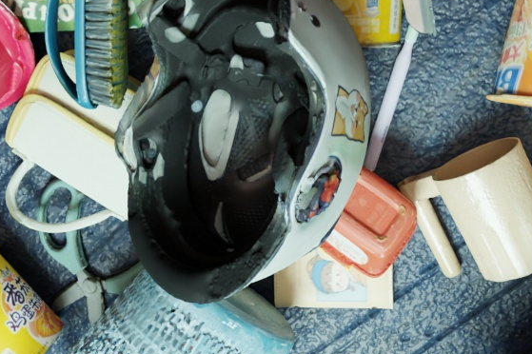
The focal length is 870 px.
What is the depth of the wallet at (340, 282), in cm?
84.2
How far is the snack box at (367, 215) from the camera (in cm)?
78.7
